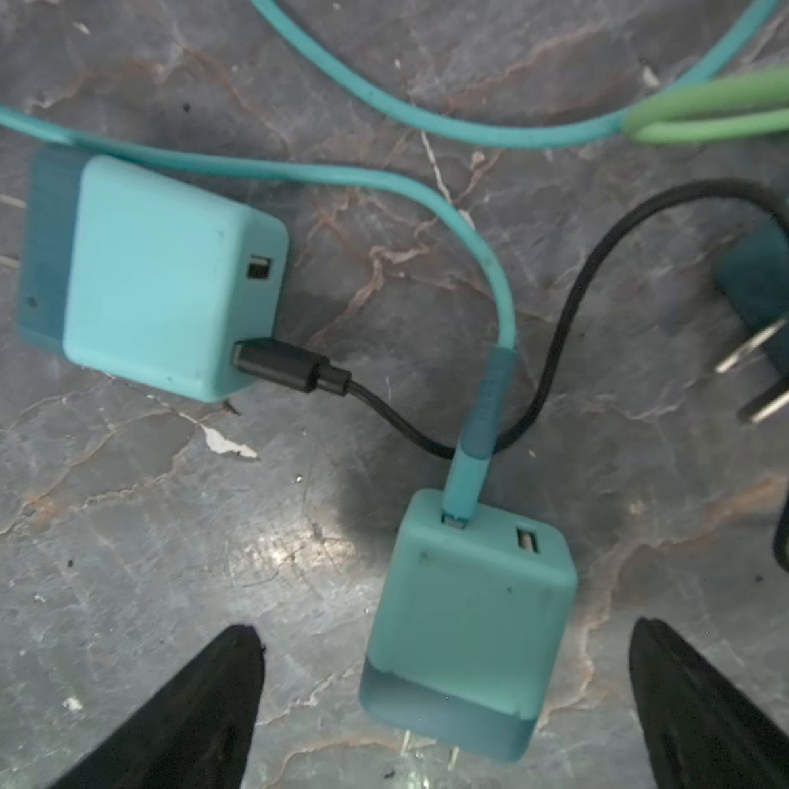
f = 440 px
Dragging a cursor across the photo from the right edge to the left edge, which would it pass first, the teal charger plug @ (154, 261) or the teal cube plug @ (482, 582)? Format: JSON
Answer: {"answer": "the teal cube plug"}
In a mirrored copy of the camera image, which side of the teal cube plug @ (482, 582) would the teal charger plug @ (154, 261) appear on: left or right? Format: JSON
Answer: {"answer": "right"}
